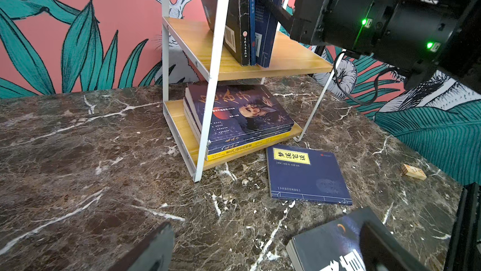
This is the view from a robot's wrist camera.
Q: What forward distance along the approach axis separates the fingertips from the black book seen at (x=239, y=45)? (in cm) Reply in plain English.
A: In the gripper's forward direction, the gap from the tips to the black book seen at (x=239, y=45) measures 21.4 centimetres.
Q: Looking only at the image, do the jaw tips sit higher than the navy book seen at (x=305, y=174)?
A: Nope.
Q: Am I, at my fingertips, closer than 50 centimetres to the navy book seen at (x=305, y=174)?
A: yep
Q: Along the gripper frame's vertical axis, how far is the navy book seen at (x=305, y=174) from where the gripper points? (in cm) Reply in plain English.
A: The up/down offset of the navy book seen at (x=305, y=174) from the tool axis, in the gripper frame, is 20.7 centimetres down.
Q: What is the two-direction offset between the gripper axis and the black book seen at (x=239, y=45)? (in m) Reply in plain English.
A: To line the gripper up with the black book seen at (x=239, y=45) in its own frame, it should move 0.031 metres to the left and 0.059 metres up.
